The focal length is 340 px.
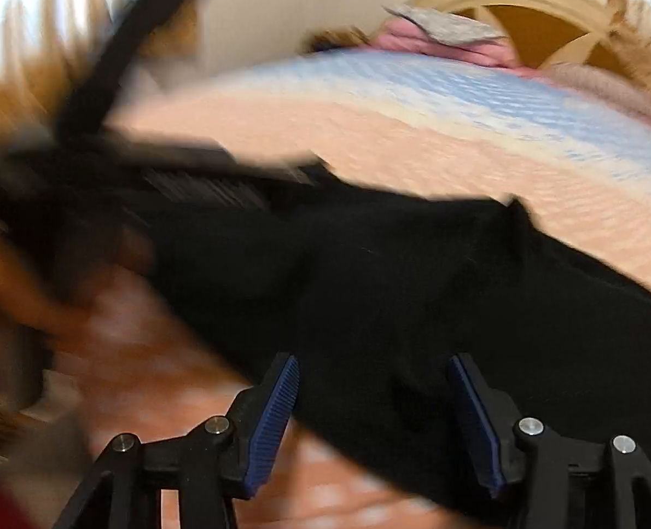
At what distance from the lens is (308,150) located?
0.360m

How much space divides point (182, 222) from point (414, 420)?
0.199 m

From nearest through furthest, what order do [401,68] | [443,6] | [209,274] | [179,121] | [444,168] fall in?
[209,274], [444,168], [179,121], [401,68], [443,6]

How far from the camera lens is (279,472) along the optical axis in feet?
0.376

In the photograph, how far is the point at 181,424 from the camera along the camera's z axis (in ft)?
0.426

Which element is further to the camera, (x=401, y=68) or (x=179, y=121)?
(x=401, y=68)

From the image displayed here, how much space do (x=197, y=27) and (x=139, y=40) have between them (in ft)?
5.674

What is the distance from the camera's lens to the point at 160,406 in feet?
0.447

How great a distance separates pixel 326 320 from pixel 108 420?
125 mm

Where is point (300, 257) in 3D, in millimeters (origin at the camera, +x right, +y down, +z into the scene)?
(-14, -4, 189)

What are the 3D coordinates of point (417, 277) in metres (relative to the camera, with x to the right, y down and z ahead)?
(0.046, 0.006, 0.164)

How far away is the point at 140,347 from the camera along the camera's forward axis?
163 millimetres

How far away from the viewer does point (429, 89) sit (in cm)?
59.4

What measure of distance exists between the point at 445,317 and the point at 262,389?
9.2 centimetres

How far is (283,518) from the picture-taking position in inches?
3.94

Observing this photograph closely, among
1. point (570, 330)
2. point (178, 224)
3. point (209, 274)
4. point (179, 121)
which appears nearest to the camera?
point (570, 330)

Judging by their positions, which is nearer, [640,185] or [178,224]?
[178,224]

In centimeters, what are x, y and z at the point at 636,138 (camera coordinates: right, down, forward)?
(76.7, -33.3, 52.9)

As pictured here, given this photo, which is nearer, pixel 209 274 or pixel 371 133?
pixel 209 274

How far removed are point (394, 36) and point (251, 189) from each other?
149.7 cm

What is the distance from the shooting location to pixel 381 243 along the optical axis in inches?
7.27

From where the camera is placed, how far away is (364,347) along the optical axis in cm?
14.5

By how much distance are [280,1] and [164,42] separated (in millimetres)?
827
